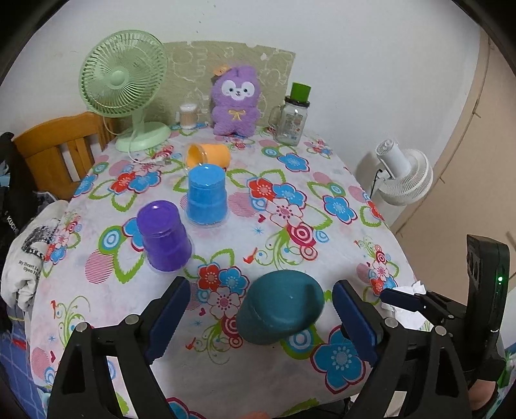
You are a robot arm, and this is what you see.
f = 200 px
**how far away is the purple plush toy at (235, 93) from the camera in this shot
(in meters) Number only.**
0.454

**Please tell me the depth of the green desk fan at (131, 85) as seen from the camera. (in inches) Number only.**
10.7

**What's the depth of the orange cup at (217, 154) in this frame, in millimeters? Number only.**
365

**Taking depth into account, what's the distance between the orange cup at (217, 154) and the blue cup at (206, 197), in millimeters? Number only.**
140

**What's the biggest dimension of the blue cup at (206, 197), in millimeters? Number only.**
93

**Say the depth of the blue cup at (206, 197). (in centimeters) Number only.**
26.7

